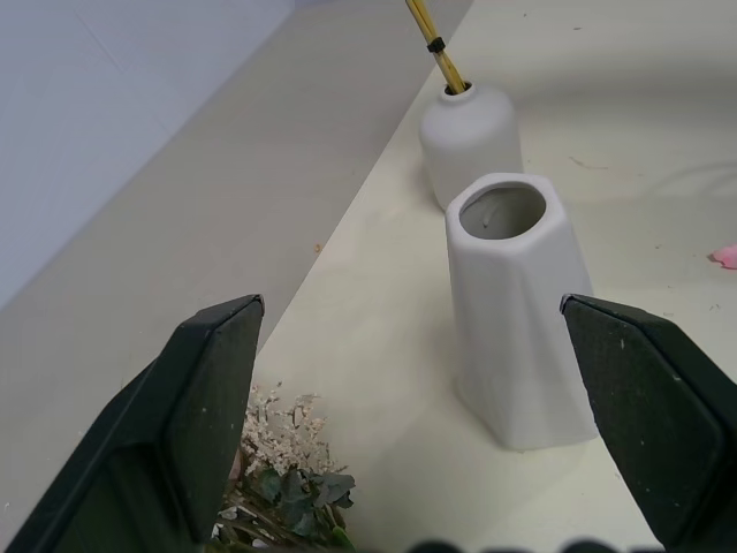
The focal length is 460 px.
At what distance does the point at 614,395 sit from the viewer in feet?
0.274

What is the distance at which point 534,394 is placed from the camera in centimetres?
20.0

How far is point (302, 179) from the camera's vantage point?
1.620 ft

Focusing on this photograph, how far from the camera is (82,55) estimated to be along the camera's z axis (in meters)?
0.585

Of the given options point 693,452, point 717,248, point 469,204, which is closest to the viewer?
point 693,452

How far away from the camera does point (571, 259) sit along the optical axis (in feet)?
0.526

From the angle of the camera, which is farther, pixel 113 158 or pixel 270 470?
pixel 113 158

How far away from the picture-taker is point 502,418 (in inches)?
8.75

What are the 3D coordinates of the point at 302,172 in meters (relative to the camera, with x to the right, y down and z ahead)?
(-0.072, -0.119, 0.502)

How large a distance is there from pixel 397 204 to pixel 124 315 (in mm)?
292

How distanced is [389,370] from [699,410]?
0.249 meters

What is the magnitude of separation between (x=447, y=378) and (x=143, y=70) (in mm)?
646

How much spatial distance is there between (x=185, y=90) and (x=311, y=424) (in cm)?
65.5

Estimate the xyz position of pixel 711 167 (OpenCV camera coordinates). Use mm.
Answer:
(241, -79, 313)

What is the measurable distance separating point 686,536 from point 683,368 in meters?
0.024

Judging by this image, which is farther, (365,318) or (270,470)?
(365,318)

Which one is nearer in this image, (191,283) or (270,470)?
(270,470)

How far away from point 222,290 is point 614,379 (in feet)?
1.258

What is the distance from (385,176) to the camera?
1.450ft

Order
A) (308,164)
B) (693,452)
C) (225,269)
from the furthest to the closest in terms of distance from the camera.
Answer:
(308,164) > (225,269) > (693,452)

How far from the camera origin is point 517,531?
22.1cm

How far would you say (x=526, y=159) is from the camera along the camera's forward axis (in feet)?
1.261

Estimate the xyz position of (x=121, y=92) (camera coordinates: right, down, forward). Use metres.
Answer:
(-0.349, -0.264, 0.633)
